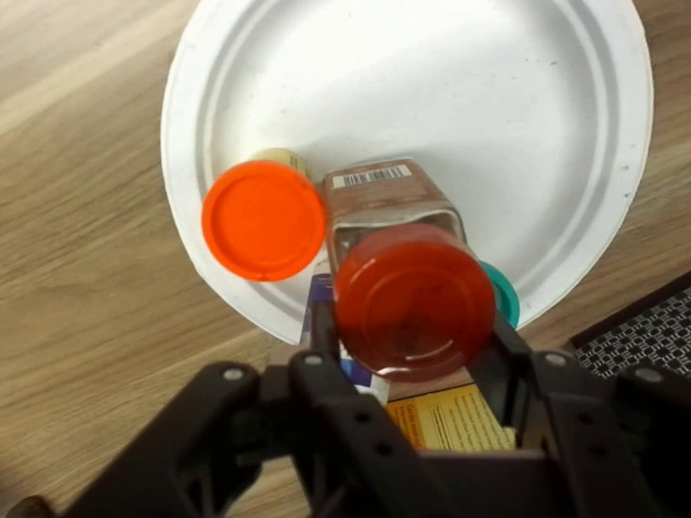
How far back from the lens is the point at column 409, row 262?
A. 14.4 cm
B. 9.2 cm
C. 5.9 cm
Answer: A
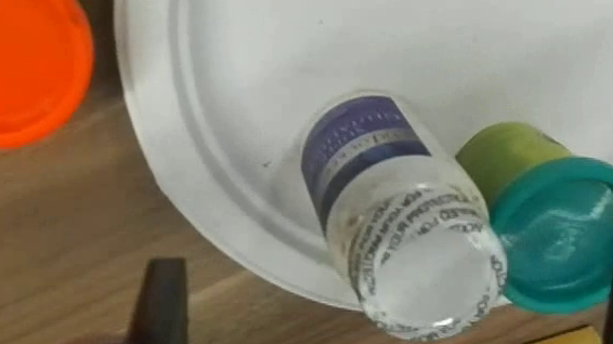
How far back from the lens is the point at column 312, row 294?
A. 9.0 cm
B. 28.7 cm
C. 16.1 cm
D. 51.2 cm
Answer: B
